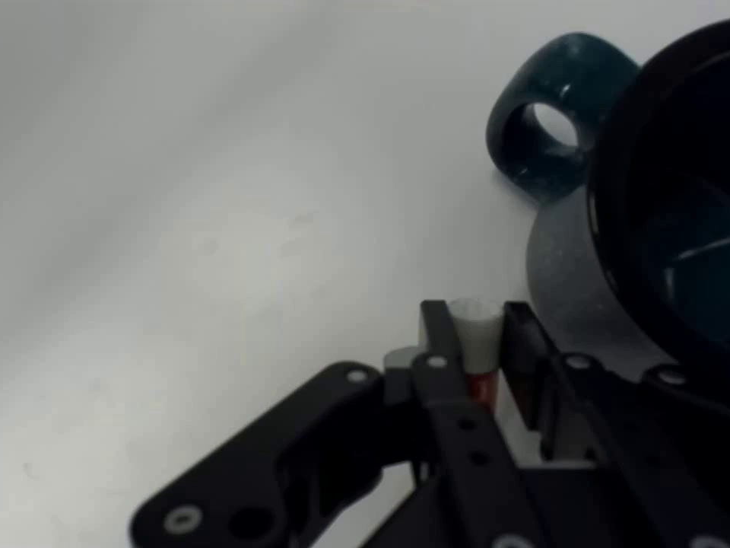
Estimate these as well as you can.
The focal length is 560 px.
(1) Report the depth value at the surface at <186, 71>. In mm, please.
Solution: 256 millimeters
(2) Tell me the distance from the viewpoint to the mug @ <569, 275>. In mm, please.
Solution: 167 millimeters
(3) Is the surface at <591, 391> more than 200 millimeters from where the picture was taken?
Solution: nope
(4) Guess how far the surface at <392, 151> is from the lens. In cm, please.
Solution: 24.3 centimeters
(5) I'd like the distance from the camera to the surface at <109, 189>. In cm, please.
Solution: 24.7 centimeters
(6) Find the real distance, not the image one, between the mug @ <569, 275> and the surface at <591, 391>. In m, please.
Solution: 0.060 meters
